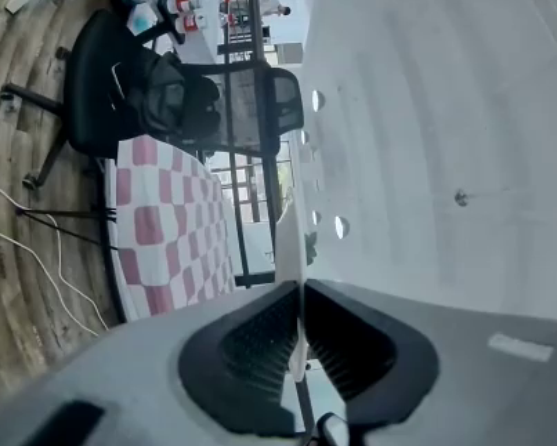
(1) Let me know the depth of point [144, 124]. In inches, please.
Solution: 26.7in.
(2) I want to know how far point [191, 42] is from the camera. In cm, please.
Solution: 71.7cm.
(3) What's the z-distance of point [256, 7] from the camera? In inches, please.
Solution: 41.2in.
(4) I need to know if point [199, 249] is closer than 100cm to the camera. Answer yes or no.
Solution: Yes.
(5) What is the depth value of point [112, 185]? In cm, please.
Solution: 109.2cm.
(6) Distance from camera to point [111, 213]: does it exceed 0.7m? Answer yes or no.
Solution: Yes.
